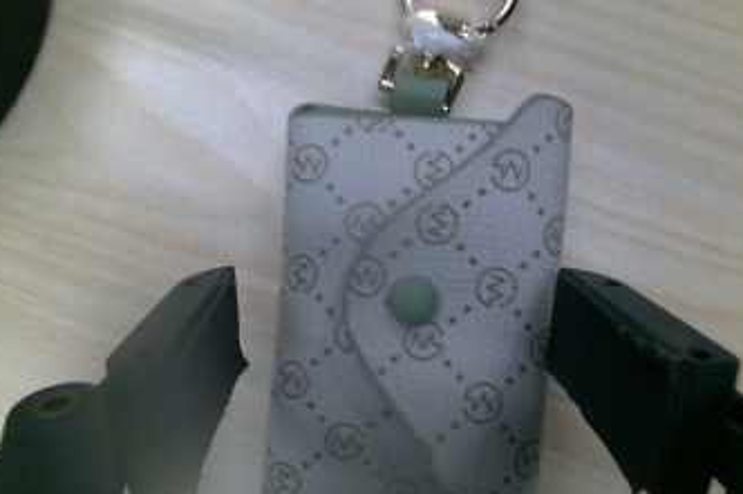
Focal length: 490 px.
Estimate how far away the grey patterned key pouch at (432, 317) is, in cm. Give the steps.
Physical size ~ 5.8 cm
Edges: (280, 306), (546, 326)
Apparent size = sqrt((546 - 280)**2 + (326 - 306)**2) = 267 px
Depth = focal length * physical size / apparent size = 490 * 5.8 / 267 = 10.6 cm
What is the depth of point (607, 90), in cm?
12.1
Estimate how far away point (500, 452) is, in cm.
10.2
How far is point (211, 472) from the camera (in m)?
0.13
